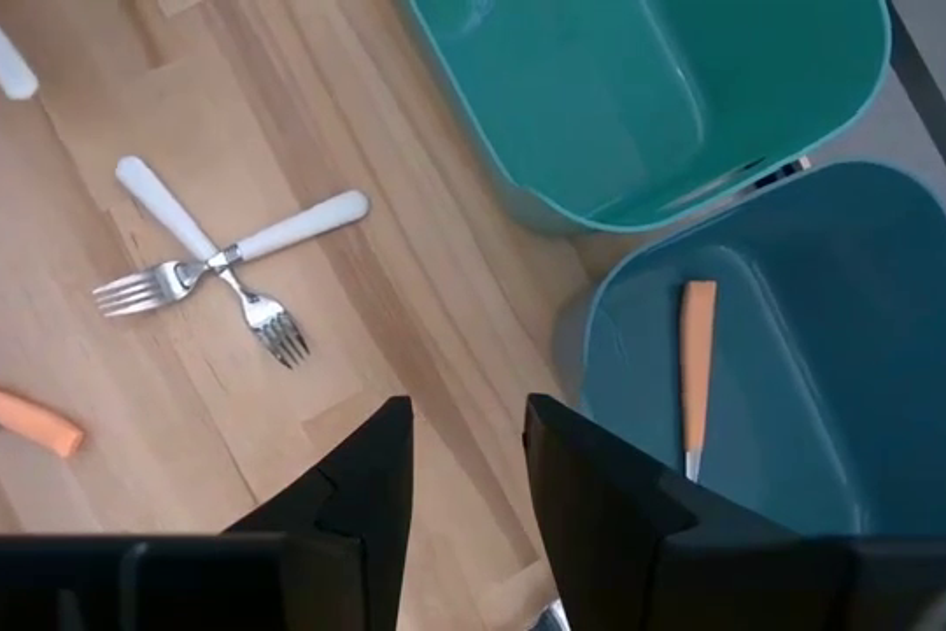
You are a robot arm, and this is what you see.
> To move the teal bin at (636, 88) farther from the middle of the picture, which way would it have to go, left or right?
right
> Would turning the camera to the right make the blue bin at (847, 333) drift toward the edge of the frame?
no
